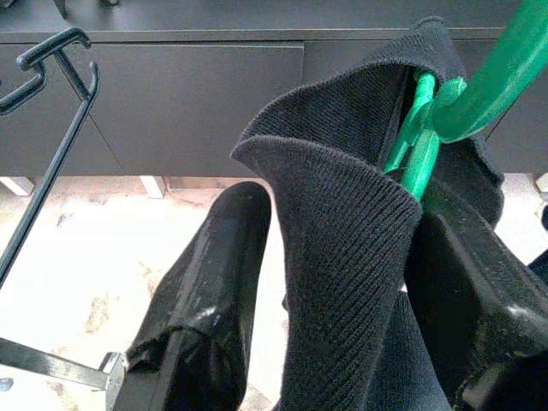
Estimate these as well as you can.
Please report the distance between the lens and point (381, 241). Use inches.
2.6
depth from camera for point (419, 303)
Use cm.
7.4
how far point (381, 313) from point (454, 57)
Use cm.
8.0
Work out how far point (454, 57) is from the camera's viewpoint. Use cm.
10.0
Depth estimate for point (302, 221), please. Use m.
0.076
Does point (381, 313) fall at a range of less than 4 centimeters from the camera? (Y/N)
N
